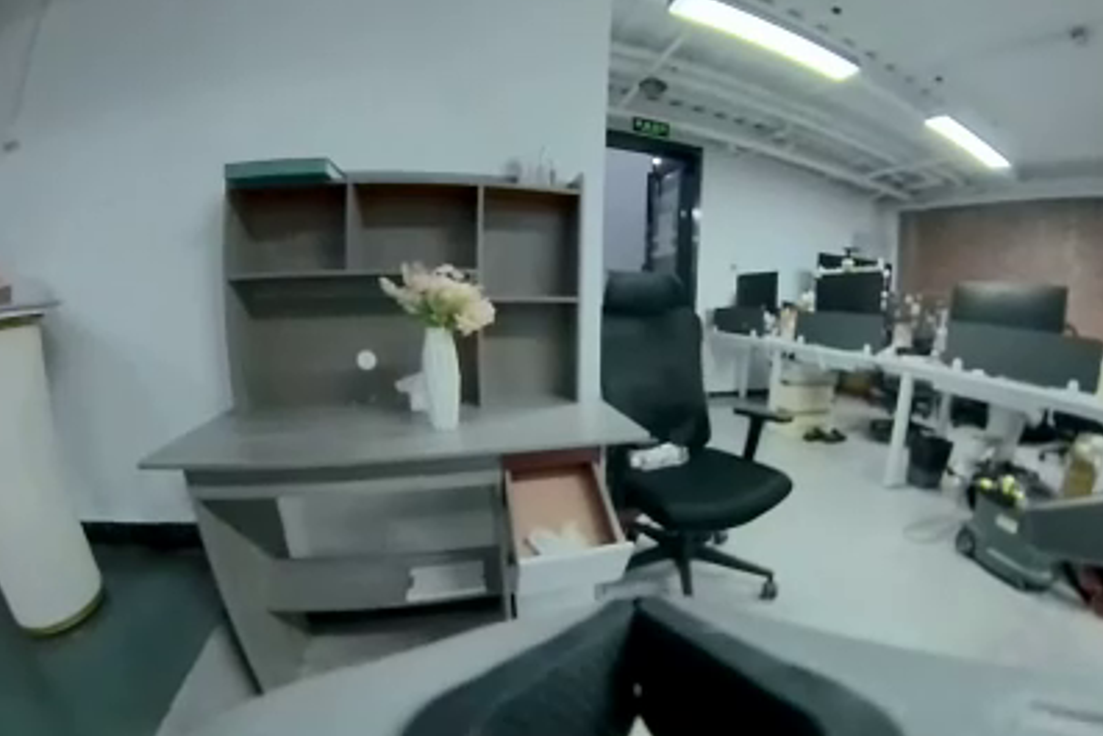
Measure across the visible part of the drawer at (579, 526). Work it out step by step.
Physical span ≈ 20.8 cm
Edges: (510, 532), (618, 524)
Apparent span = sqrt((618 - 510)^2 + (532 - 524)^2) = 108 px
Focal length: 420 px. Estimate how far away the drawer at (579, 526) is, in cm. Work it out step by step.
Distance from the camera = focal length * physical span / apparent span = 420 * 20.8 / 108 = 80.9 cm
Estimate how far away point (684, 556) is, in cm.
131.4
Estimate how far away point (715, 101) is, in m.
2.993
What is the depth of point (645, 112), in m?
3.077
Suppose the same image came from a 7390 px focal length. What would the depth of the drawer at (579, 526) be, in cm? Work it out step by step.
Distance from the camera = focal length * physical span / apparent span = 7390 * 20.8 / 108 = 1423.3 cm
